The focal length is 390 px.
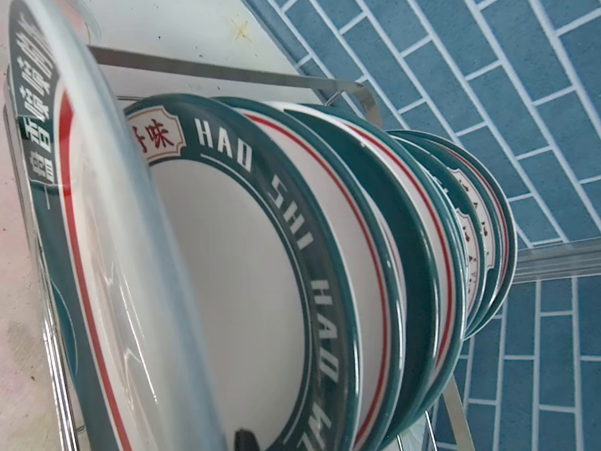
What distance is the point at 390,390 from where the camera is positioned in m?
0.157

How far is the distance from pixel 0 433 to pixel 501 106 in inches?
22.10

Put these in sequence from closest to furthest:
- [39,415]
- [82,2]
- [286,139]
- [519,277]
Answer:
[286,139] → [39,415] → [82,2] → [519,277]

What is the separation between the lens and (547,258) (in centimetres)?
65.0

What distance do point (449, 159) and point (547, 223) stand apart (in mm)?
381

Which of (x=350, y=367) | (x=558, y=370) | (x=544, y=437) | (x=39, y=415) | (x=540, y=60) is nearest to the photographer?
(x=350, y=367)

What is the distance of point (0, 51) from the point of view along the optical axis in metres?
0.246

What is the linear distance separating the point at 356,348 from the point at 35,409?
219 mm

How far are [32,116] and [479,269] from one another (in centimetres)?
27.8

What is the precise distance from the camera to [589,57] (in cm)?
44.6

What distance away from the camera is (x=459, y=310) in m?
0.206

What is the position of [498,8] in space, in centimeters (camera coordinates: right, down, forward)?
(18.4, -19.7, 43.1)

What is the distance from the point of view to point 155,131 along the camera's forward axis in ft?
0.596

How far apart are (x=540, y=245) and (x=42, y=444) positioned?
0.668 metres

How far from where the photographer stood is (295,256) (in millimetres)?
156

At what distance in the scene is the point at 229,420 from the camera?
181 mm

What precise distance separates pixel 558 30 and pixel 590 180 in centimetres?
19.3

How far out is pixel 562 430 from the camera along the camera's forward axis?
52.6 centimetres

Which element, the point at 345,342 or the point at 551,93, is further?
the point at 551,93

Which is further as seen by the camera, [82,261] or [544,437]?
[544,437]

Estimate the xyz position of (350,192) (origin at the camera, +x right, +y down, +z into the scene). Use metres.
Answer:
(0.018, -0.012, 0.165)

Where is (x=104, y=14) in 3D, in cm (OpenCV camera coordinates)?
(-17.3, -17.4, 31.6)

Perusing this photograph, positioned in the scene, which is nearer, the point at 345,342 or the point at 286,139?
the point at 345,342
